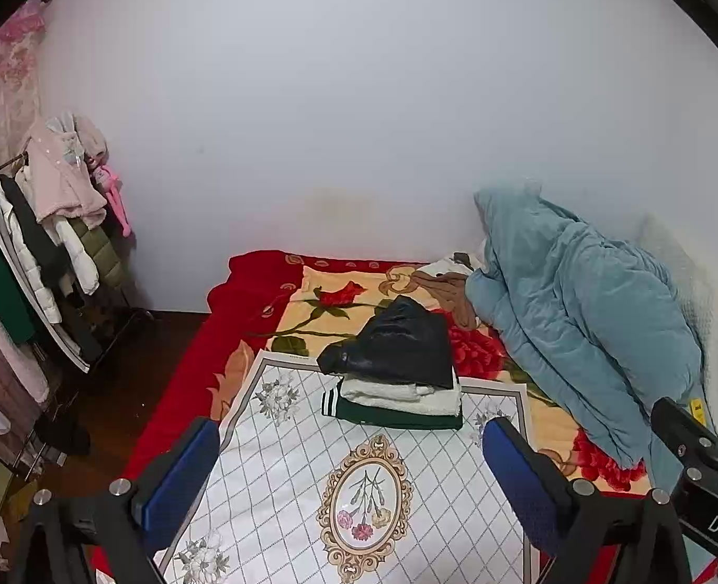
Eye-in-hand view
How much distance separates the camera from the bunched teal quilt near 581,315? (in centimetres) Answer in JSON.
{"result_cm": 73}
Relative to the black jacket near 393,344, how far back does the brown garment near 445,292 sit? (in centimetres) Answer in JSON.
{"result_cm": 40}
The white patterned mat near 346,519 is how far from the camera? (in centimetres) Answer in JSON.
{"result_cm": 54}
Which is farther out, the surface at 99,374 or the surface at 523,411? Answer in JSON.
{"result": "surface at 99,374"}
